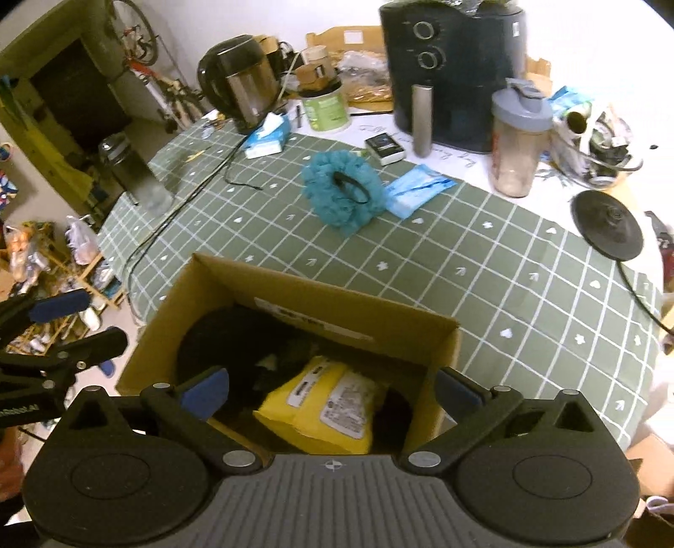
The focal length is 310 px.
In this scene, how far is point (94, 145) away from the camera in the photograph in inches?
119.70

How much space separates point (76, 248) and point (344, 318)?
70.75 inches

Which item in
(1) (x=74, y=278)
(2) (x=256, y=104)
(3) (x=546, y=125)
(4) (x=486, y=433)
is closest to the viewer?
(4) (x=486, y=433)

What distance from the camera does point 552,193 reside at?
427 mm

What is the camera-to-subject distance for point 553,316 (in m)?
0.333

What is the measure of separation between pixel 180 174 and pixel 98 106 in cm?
410.3

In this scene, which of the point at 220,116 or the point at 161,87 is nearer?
the point at 220,116

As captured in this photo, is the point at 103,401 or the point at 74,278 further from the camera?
the point at 74,278

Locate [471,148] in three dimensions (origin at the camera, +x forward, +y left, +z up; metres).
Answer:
(0.502, -0.256, 0.268)

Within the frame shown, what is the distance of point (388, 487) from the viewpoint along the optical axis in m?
0.050

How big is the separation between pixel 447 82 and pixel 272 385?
512mm

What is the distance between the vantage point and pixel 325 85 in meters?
0.551

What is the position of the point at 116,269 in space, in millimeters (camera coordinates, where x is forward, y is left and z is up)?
(602, 496, 52)

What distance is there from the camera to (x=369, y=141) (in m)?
0.553

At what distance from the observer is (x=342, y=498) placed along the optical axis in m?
0.047

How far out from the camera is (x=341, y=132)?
63.5 cm

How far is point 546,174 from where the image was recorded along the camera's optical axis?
0.448 meters

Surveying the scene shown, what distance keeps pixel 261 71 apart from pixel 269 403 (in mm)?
756

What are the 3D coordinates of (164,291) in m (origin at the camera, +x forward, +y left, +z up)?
(0.518, 0.307, 0.002)

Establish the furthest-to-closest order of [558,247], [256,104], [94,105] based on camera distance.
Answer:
[94,105], [256,104], [558,247]

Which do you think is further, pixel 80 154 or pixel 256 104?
pixel 80 154

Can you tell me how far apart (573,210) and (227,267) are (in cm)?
51.6

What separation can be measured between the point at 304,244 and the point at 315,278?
0.229 ft
